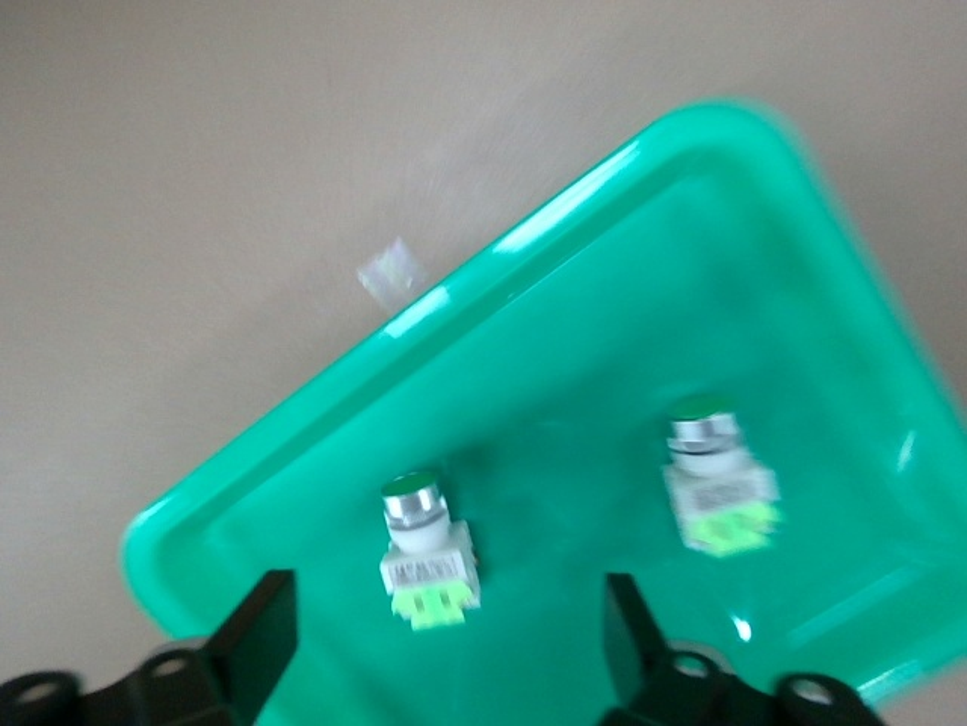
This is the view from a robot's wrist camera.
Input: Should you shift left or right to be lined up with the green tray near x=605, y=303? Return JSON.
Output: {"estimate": "right"}
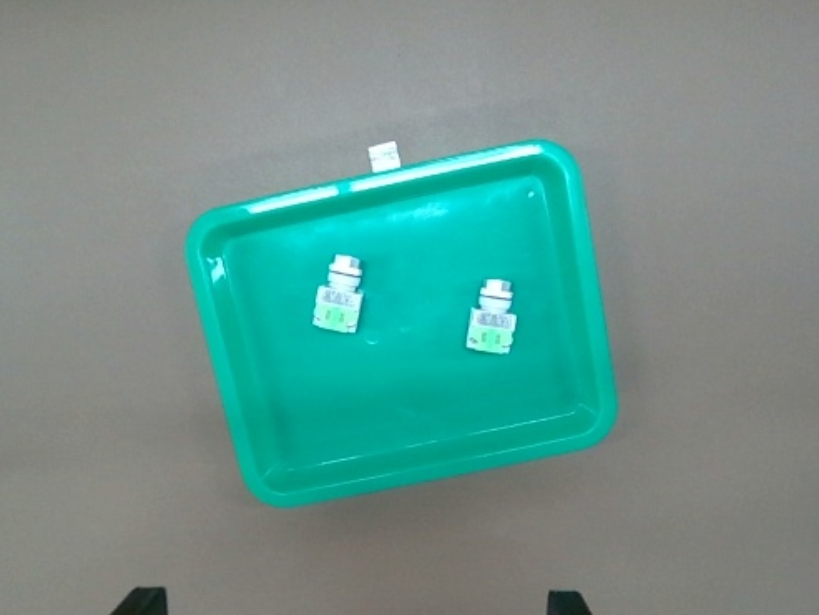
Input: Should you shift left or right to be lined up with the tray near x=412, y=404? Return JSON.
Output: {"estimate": "right"}
